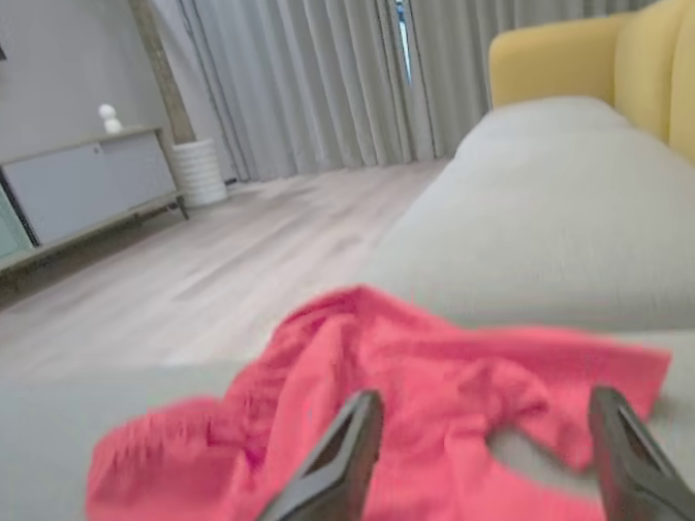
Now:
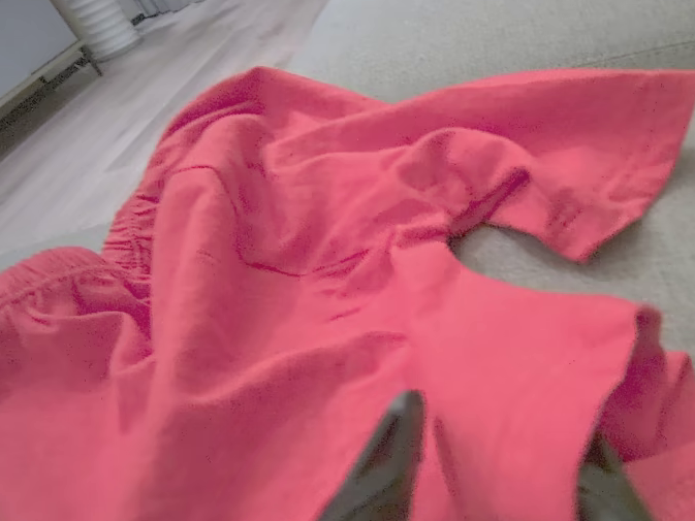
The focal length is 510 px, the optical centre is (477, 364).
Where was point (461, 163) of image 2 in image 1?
[501, 386]
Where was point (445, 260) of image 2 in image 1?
[484, 454]
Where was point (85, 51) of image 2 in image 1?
[179, 198]
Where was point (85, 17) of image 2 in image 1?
[188, 173]
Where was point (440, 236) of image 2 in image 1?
[481, 434]
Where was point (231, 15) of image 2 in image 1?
[311, 194]
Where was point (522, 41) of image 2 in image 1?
[552, 280]
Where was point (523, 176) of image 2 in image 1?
[543, 405]
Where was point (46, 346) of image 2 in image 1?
[181, 467]
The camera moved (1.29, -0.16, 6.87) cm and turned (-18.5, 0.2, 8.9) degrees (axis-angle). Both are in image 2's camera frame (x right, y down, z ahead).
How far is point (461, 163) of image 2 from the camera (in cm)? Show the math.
Same point in image 1: (501, 386)
Lens distortion: small
Without the rotation = (501, 386) rotated by (18.5, -0.2, -8.9) degrees = (490, 214)
Parallax in y = 214 − 163 = 51 px
Pixels from centre = 214 − 364 = -150 px
Depth = (focal length × move down − pixels from centre × move ahead) ÷ parallax = (510 × (-0.16) − (-150) × 6.87) ÷ 51 = (-81.6 − (-1030.5)) ÷ 51 = 948.9 ÷ 51 = 18.6 cm
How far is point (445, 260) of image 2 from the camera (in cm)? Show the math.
Same point in image 1: (484, 454)
Lens distortion: small
Without the rotation = (484, 454) rotated by (18.5, -0.2, -8.9) degrees = (483, 286)
Parallax in x = 483 − 445 = 38 px
Pixels from centre = 483 − 477 = 6 px
Depth = (focal length × move right − pixels from centre × move ahead) ÷ parallax = (510 × 1.29 − 6 × 6.87) ÷ 38 = (657.9 − 41.22) ÷ 38 = 616.68 ÷ 38 = 16.2 cm
